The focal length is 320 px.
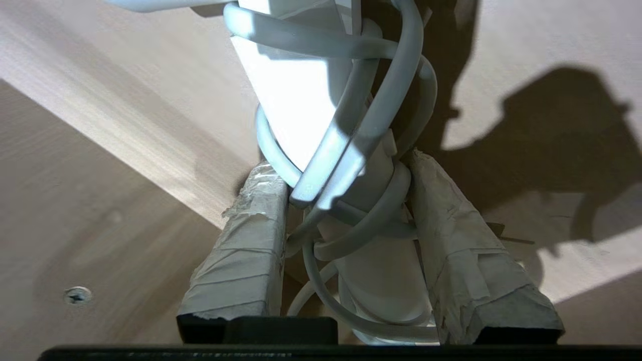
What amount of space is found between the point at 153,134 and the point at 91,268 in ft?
0.218

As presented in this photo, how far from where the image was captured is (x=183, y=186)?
0.567 ft

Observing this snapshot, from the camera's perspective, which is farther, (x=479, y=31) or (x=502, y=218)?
(x=502, y=218)

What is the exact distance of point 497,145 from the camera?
0.137 meters

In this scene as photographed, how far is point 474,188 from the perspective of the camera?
150 millimetres

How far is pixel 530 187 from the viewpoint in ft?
0.477

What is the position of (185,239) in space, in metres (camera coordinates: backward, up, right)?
(-0.166, -0.031, -0.071)

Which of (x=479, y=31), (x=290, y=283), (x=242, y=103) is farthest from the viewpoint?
(x=290, y=283)

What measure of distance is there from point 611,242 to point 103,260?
0.235 metres

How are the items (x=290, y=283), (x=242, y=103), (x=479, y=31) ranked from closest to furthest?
(x=479, y=31), (x=242, y=103), (x=290, y=283)

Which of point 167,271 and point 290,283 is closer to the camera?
point 167,271

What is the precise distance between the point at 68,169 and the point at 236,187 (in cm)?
7.7

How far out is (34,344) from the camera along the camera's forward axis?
4.22 inches

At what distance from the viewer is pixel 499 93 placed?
126mm

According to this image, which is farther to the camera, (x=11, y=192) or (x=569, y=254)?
(x=569, y=254)

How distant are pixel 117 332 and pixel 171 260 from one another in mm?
38

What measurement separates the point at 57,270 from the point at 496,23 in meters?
0.188

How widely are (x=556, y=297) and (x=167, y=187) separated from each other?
0.227 meters

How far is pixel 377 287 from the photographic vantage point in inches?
4.82

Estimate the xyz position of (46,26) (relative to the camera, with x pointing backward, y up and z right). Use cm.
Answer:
(-13.9, 6.7, -12.1)

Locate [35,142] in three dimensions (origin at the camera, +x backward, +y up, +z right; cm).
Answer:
(-14.6, 1.7, -13.2)

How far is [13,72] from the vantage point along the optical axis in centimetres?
15.1

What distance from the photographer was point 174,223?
6.60 inches
